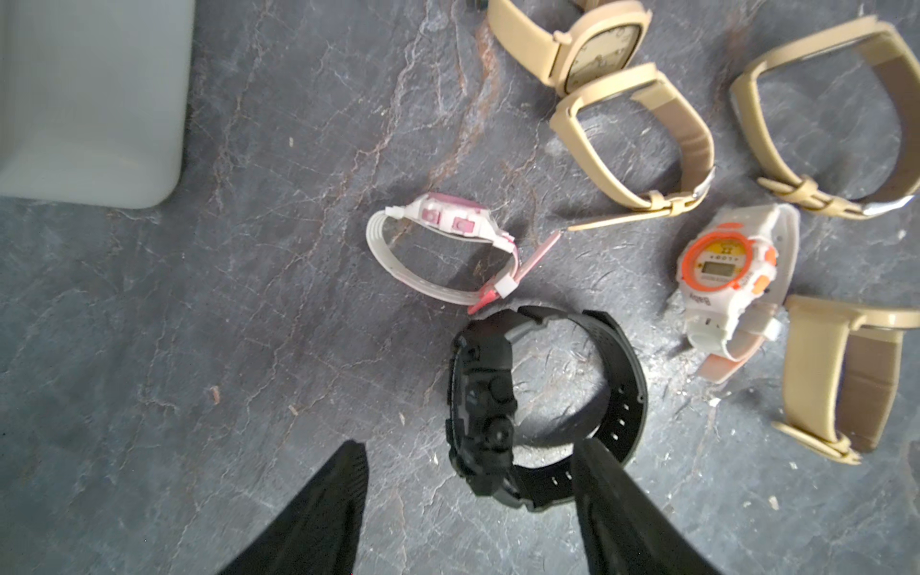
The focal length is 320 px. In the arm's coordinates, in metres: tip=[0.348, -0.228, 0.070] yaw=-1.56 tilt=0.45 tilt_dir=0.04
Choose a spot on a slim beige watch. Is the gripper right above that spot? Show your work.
Slim beige watch: at (832, 342)
Going straight down, the gripper lands at: (465, 443)
Offset right in the image ~ 0.137 m
Offset up in the image ~ 0.028 m
Image right, in the arm's axes = (cos(yaw), sin(yaw)) = (cos(-1.56), sin(-1.56)) = (0.011, -1.000)
Image up, in the arm's axes = (-sin(yaw), cos(yaw)) = (1.000, 0.011)
Move = offset right * image right + offset up * image up = 0.137 * (0.011, -1.000) + 0.028 * (1.000, 0.011) = (0.030, -0.137) m
New position = tip + move = (0.348, -0.228) + (0.030, -0.137) = (0.378, -0.365) m
Distance to move = sqrt(0.030**2 + (-0.137)**2) = 0.140 m
Lined up (within 0.02 m)? 0.140 >= 0.02, so no
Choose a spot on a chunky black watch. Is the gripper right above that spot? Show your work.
Chunky black watch: at (480, 394)
Going straight down, the gripper lands at: (465, 443)
Offset right in the image ~ 0.005 m
Offset up in the image ~ 0.016 m
Image right, in the arm's axes = (cos(yaw), sin(yaw)) = (cos(-1.56), sin(-1.56)) = (0.011, -1.000)
Image up, in the arm's axes = (-sin(yaw), cos(yaw)) = (1.000, 0.011)
Move = offset right * image right + offset up * image up = 0.005 * (0.011, -1.000) + 0.016 * (1.000, 0.011) = (0.016, -0.005) m
New position = tip + move = (0.348, -0.228) + (0.016, -0.005) = (0.364, -0.233) m
Distance to move = sqrt(0.016**2 + (-0.005)**2) = 0.017 m
Lined up (within 0.02 m)? 0.017 < 0.02, so yes
